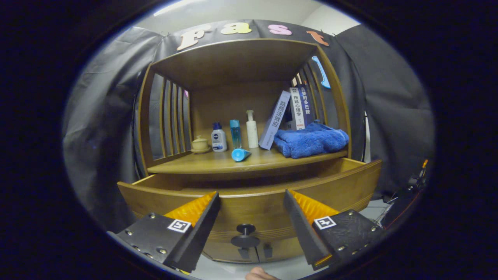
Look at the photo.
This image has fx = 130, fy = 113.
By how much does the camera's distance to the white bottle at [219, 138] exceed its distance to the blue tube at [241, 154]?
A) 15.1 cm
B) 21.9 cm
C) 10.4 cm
B
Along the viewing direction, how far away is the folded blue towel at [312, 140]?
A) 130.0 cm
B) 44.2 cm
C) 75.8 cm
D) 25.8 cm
D
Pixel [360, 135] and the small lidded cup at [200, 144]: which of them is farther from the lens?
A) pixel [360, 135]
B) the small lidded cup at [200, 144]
A
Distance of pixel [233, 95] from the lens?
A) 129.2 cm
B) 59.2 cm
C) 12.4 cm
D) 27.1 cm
B
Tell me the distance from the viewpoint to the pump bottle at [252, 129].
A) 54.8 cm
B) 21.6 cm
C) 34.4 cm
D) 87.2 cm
A
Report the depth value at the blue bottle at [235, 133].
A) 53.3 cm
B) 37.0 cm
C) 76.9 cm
A
